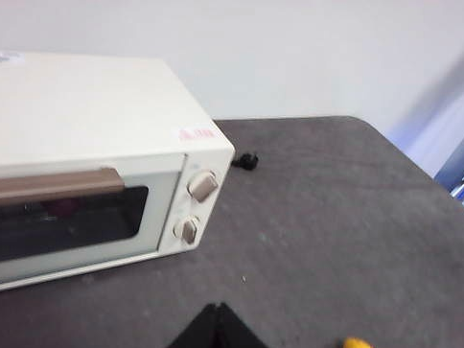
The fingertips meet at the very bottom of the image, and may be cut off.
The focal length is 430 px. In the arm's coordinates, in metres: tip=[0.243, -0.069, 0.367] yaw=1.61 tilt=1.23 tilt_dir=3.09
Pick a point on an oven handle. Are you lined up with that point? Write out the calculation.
Oven handle: at (11, 191)
Going straight down, the gripper lands: below the picture
Offset right in the picture: about -0.139 m
Offset up in the picture: about 0.226 m
Picture right, in the arm's axes = (cos(yaw), sin(yaw)) = (cos(1.61), sin(1.61)) = (-0.039, 0.999)
Picture up, in the arm's axes = (-sin(yaw), cos(yaw)) = (-0.999, -0.039)
Move = offset right * picture right + offset up * picture up = -0.139 * (-0.039, 0.999) + 0.226 * (-0.999, -0.039) = (-0.220, -0.148) m
New position = tip + move = (0.243, -0.069) + (-0.220, -0.148) = (0.023, -0.217) m
Length of the move = sqrt((-0.220)^2 + (-0.148)^2) = 0.265 m
Lined up (within 0.02 m)? 0.265 >= 0.02, so no
